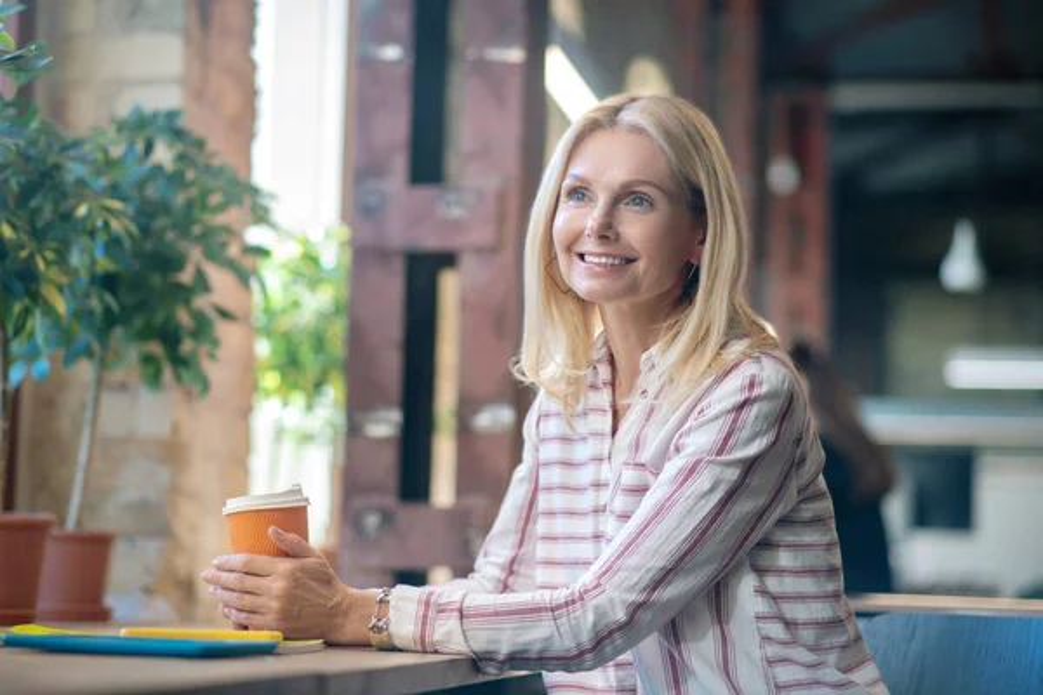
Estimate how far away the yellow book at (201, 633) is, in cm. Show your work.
Edges: (119, 631), (283, 635)
Physical size ≈ 15.5 cm
Apparent size = √((283 - 119)² + (635 - 631)²) = 164 px
Focal length ≈ 1440 px
Depth = focal length · physical size / apparent size = 1440 · 15.5 / 164 = 136.1 cm
